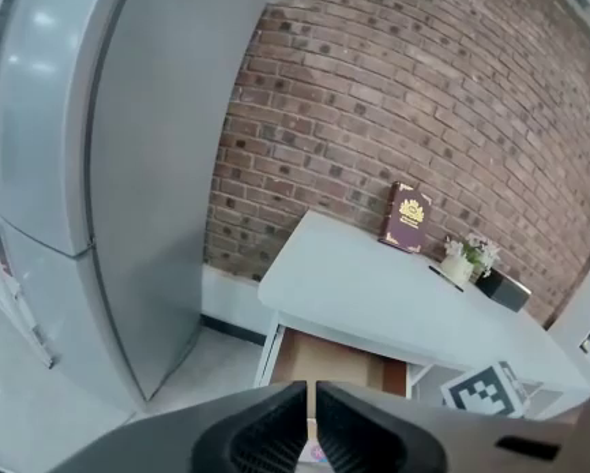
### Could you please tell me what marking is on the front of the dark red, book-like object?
It has a gold crest-like emblem on its front, with gold decoration at the corners.

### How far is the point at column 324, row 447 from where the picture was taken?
Roughly 2.9 inches.

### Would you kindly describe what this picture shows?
A gripper's view of a room with a brick wall, a tall grey appliance like a fridge, and a white desk with an open drawer and a few items on top.

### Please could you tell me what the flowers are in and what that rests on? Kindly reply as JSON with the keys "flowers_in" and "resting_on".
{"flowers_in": "a pale pot", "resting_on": "the white desk"}

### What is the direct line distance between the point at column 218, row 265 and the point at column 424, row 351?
The distance is about 35.5 inches.

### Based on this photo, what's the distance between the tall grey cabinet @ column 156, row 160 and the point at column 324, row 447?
Looks like 22.9 inches.

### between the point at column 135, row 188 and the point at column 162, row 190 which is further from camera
The point at column 162, row 190 is further.

